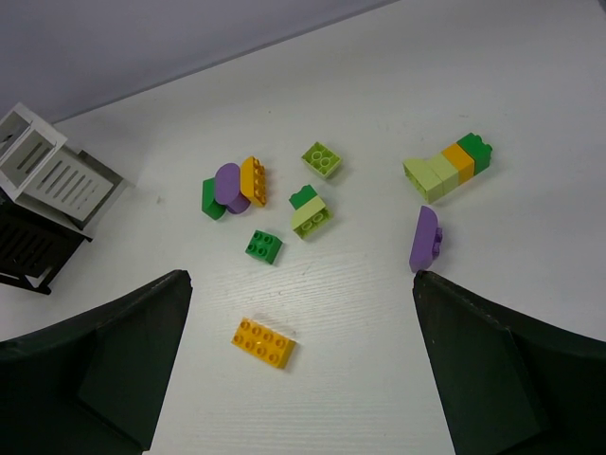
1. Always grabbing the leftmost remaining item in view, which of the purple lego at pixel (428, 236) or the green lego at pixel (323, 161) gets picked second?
the purple lego
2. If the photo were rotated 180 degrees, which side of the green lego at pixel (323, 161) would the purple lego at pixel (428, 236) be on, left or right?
left
